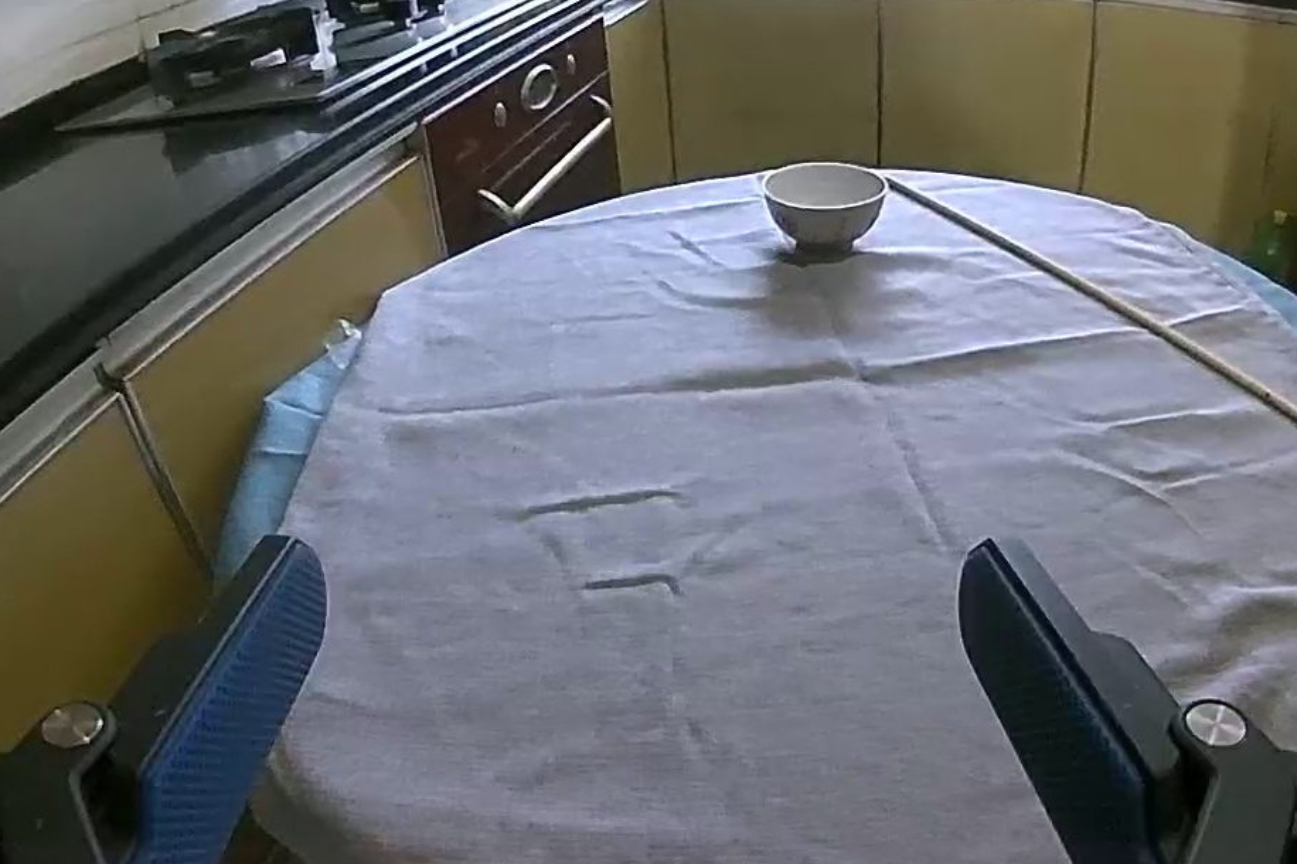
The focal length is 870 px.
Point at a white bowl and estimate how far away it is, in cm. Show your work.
Position in the image: (826, 206)
Edges: (768, 211), (881, 211)
Apparent size = 881 - 768 = 113 px
True size ~ 10.1 cm
Depth = focal length * true size / apparent size = 870 * 10.1 / 113 = 77.8 cm
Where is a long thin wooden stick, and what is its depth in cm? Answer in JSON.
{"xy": [1106, 300], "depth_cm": 66.1}
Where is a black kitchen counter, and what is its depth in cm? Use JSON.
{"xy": [2, 244], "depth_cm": 55.7}
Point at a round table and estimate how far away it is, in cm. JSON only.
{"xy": [780, 683], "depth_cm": 38.4}
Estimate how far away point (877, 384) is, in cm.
59.2
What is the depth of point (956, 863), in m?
0.286
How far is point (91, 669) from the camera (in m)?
0.441
